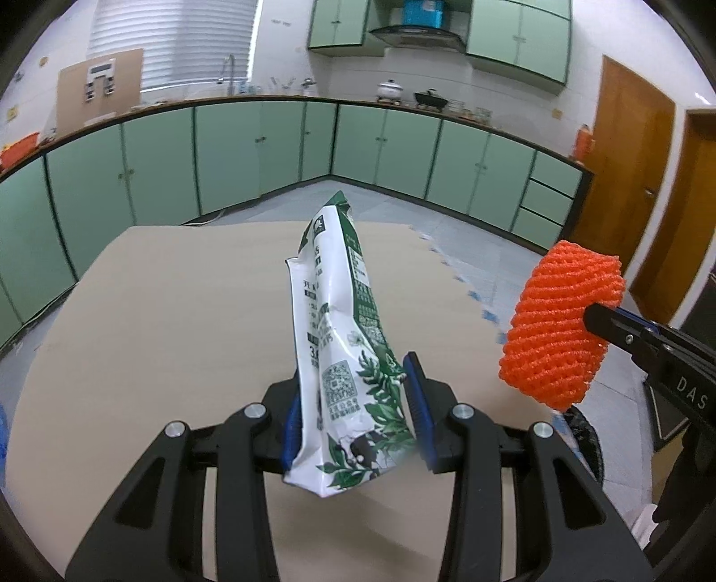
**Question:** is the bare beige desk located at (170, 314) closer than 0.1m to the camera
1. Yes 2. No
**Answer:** 2

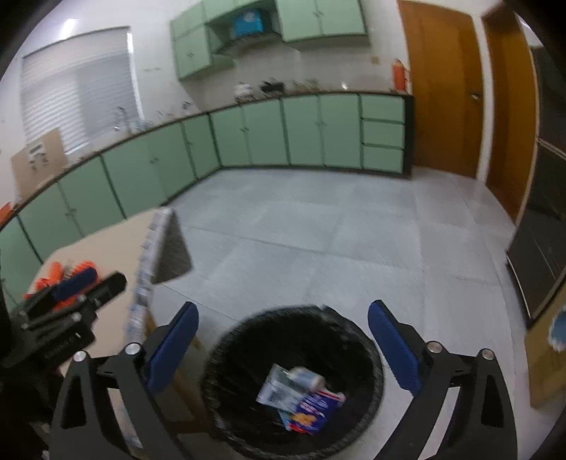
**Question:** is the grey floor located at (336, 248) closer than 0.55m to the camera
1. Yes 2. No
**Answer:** 2

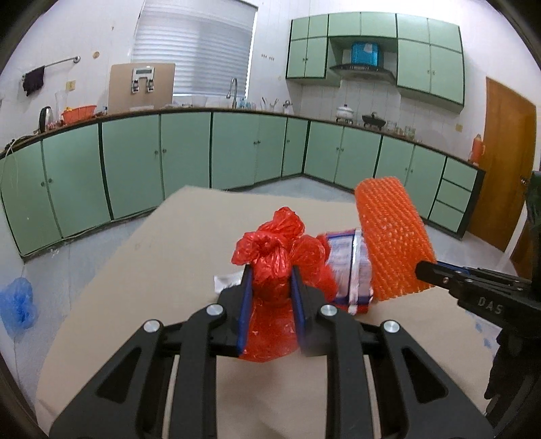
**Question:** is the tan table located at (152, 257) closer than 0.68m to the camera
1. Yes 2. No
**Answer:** 1

